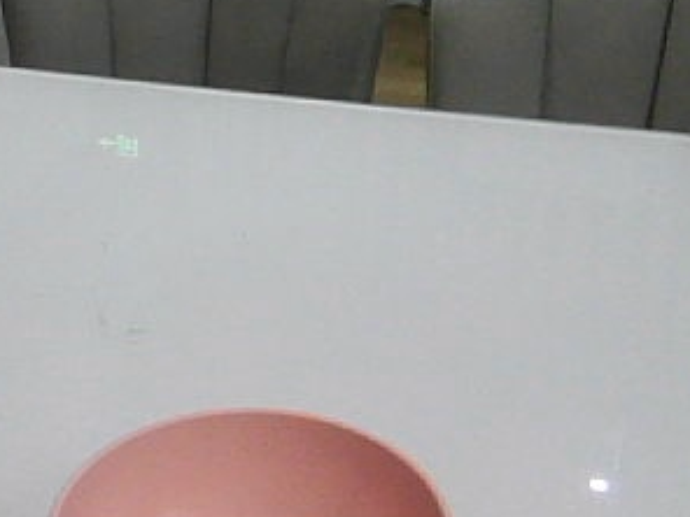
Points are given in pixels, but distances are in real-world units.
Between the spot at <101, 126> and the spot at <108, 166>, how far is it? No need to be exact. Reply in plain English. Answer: Taking depth into account, the spot at <108, 166> and the spot at <101, 126> are 8 centimeters apart.
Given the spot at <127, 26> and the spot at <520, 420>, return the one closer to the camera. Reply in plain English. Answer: Between the spot at <127, 26> and the spot at <520, 420>, the one closer to the camera is the spot at <520, 420>.
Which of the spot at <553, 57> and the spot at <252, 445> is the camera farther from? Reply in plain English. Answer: In terms of distance to the camera, between the spot at <553, 57> and the spot at <252, 445> the larger belongs to the spot at <553, 57>.
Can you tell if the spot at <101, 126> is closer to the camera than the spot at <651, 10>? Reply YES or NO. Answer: YES
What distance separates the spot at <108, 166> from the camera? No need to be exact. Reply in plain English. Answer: In camera coordinates, the spot at <108, 166> has a depth of 80 centimeters.
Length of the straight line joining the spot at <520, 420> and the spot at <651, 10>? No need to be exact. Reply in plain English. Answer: The distance of the spot at <520, 420> from the spot at <651, 10> is about 86 centimeters.
